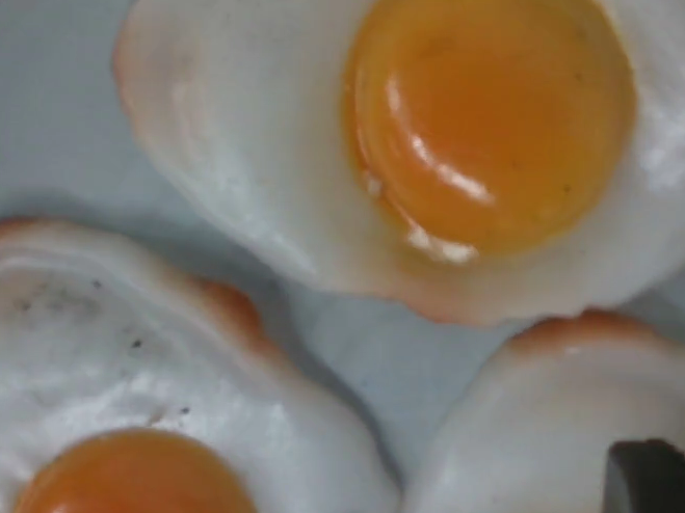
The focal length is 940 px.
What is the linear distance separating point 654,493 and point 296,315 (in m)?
0.059

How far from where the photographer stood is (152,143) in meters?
0.130

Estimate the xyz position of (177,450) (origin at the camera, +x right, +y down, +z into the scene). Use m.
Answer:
(-0.024, 0.028, 0.135)

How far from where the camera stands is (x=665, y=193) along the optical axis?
0.409 feet

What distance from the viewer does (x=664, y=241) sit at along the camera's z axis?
4.99 inches

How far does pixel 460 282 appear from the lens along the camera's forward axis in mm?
131

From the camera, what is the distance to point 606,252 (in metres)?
0.128

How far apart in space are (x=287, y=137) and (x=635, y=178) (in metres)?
0.047

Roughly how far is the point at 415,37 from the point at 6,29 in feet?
0.181

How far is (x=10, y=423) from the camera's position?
0.454ft

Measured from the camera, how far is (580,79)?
12.2cm

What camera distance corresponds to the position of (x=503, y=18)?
122 millimetres

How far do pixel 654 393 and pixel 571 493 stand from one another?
19mm

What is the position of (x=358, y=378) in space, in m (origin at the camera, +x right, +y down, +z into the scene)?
(0.002, 0.018, 0.137)

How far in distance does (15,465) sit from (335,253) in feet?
0.187

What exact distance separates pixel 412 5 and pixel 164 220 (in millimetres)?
45

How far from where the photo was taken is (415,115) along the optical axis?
125mm

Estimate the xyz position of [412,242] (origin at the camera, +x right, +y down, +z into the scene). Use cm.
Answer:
(1.0, -0.2, 13.0)
